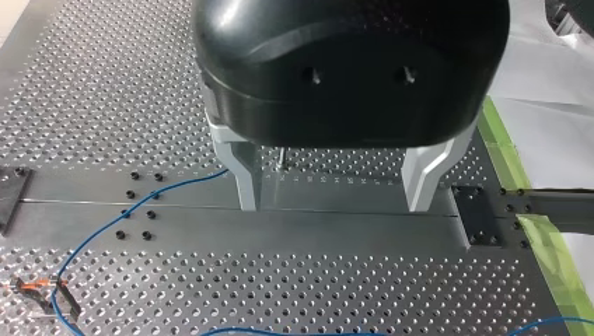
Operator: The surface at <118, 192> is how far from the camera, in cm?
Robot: 55.4 cm
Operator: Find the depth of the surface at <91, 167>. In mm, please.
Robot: 573 mm
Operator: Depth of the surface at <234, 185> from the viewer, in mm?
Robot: 584 mm
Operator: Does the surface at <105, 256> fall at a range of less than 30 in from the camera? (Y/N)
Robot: Y
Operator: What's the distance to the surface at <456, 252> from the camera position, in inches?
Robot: 22.2 in
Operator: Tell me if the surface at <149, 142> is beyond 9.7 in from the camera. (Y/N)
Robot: Y
